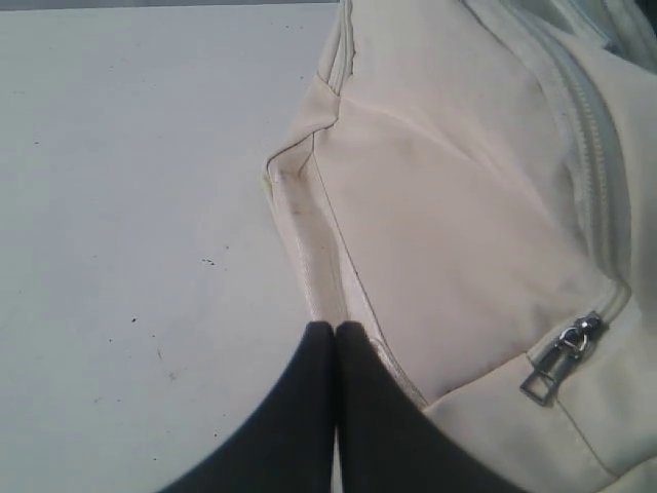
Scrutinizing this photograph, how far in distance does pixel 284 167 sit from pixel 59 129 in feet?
0.793

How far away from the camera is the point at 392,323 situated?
9.36 inches

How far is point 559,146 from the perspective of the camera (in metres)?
0.140

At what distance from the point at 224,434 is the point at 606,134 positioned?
0.670 ft

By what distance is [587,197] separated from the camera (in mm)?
139

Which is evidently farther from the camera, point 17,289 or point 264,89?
point 264,89

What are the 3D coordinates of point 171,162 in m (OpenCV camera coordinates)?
(-0.123, -0.048, 0.404)

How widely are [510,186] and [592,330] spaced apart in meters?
0.068

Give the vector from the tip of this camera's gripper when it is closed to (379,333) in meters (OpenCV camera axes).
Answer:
(0.023, 0.020, 0.118)

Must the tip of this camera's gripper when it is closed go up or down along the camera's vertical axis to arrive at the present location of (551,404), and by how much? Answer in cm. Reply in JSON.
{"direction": "down", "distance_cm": 3.6}

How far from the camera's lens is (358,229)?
0.897 ft

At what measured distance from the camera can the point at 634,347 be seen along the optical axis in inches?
7.09

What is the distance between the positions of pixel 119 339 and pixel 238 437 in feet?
0.770

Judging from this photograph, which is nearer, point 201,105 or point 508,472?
point 508,472

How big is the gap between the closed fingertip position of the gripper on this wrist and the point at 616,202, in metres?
0.087

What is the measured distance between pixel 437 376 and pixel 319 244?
9.1 centimetres

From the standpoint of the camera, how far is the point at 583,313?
0.660 feet

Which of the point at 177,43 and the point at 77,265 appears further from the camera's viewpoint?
the point at 177,43

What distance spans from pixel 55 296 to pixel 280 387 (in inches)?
10.48

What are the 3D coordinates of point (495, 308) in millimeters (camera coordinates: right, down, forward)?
(74, 37, 222)

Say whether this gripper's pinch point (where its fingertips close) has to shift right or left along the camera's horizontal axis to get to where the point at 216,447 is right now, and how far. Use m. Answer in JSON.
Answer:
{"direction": "left", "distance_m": 0.053}

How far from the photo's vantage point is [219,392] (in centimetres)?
25.7

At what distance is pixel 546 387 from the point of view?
7.70 inches

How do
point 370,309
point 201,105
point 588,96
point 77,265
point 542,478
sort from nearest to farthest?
point 588,96 → point 542,478 → point 370,309 → point 77,265 → point 201,105

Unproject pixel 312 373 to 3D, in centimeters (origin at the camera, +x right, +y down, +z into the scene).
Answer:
(-0.3, 2.7, 9.1)

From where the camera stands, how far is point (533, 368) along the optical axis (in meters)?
0.202

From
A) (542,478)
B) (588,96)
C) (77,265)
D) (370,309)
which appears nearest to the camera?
(588,96)
